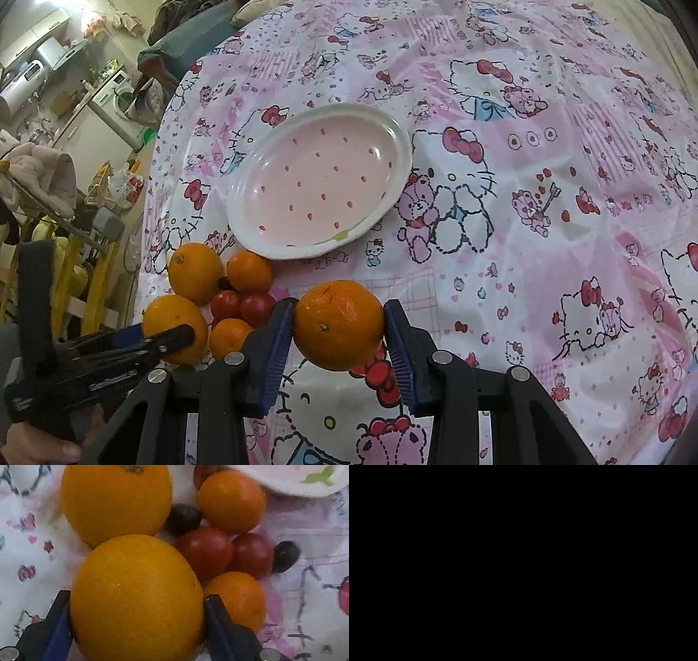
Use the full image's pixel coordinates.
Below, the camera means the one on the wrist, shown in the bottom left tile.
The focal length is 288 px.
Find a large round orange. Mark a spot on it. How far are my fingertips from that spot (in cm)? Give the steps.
Where the fingertips would meet: pixel (137, 602), depth ≈ 13.1 cm
Large round orange: pixel (137, 608), depth ≈ 9.3 cm
Forward = object depth - fingertip depth = 9.3 - 13.1 = -3.8 cm
Right of the fingertips ≈ 0.0 cm
Down from the fingertips ≈ -0.8 cm
Total distance = sqrt(forward^2 + right^2 + down^2) = sqrt((-3.8)^2 + 0.0^2 + (-0.8)^2) = 3.9 cm
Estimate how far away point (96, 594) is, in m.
0.097
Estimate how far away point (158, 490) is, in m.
0.142
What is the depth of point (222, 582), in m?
0.150
